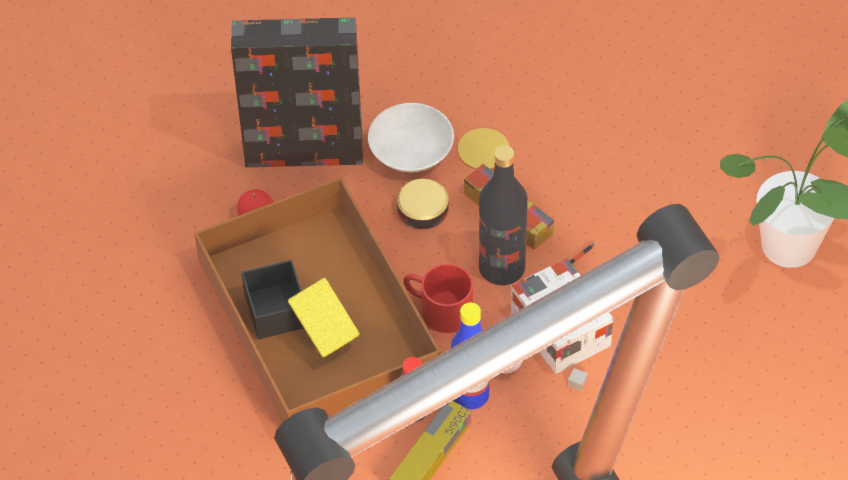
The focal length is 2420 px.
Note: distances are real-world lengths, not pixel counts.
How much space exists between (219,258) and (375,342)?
307mm

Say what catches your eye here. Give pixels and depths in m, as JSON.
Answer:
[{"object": "bottle", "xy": [502, 223], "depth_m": 3.796}, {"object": "block", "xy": [577, 379], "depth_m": 3.803}]

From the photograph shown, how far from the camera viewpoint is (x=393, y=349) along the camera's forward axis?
386.1 cm

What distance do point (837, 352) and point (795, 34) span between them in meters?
0.66

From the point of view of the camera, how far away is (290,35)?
3845mm

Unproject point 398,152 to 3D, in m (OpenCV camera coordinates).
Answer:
(-0.043, -0.148, 4.092)

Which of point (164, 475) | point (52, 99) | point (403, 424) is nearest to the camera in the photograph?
point (403, 424)

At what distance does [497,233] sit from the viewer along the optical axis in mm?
3820

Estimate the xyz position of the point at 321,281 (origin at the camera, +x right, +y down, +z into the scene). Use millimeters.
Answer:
(-161, 65, 3816)

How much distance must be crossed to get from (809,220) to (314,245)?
804 millimetres

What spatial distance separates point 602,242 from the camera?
13.063 ft

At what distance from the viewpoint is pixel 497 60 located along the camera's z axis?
4.21m

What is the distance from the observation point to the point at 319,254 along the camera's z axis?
3.97 metres

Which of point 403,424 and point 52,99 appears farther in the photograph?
point 52,99

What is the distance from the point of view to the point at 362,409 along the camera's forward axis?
3.08 metres

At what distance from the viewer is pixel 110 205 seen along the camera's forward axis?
404.1 cm

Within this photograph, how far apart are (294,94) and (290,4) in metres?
0.41

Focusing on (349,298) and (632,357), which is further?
(349,298)
